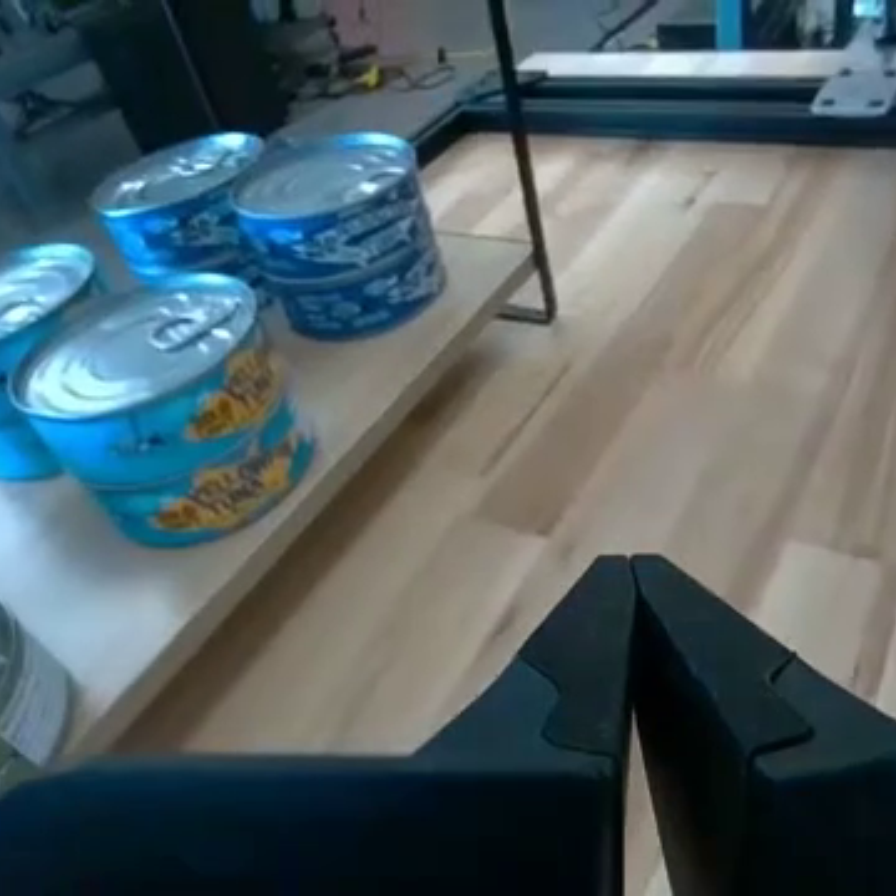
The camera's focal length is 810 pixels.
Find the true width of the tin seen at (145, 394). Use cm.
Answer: It measures about 7.7 centimeters.
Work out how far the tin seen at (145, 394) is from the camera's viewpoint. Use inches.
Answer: It's roughly 10.0 inches from the lens.
